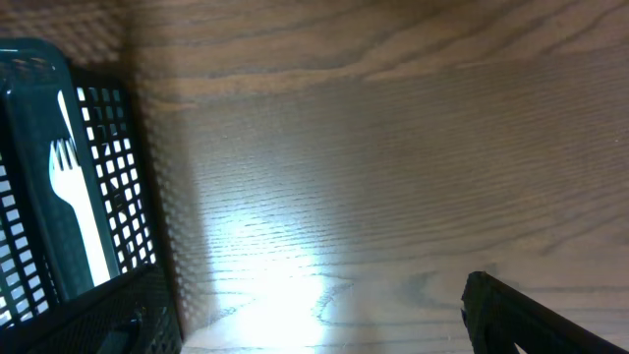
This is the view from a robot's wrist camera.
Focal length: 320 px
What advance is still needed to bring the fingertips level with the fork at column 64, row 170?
Close to 6.5 in.
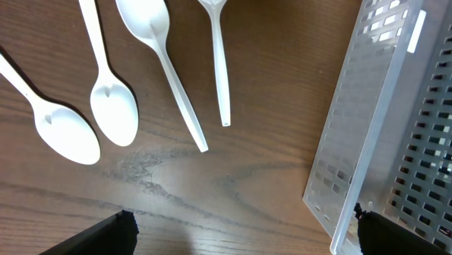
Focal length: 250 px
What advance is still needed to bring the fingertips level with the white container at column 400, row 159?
Close to 7.0 in.
